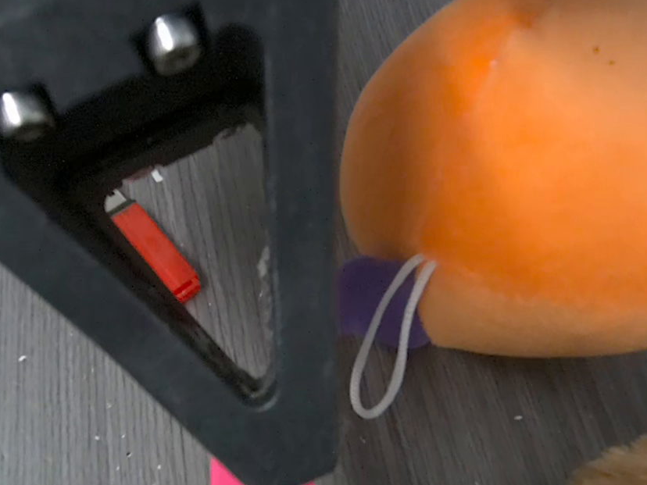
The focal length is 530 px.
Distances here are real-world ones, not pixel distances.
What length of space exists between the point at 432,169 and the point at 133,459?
0.116 meters

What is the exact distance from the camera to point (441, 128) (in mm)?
135

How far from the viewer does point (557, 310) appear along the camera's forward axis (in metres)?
0.132

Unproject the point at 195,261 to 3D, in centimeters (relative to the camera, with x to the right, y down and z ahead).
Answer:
(-4.7, 0.7, 18.8)

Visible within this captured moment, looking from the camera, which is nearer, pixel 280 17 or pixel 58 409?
pixel 280 17

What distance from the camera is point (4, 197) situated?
6.6 cm

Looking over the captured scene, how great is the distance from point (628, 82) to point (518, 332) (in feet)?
0.189

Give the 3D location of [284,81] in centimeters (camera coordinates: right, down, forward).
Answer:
(-0.5, -1.9, 7.1)

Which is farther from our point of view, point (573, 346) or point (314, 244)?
point (573, 346)

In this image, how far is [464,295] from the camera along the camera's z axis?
13.8 cm

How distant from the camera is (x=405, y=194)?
0.141 m

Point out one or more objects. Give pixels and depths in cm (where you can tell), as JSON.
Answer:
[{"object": "round orange soft toy", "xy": [575, 165], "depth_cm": 12.3}, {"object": "red usb drive", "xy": [155, 251]}]

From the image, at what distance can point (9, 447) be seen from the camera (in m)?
0.145

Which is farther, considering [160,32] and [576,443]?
[576,443]

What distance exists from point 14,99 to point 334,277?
1.86 inches

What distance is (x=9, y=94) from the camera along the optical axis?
0.064 meters

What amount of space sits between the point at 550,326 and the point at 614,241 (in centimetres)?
2.5

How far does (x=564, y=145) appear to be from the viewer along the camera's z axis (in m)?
0.124
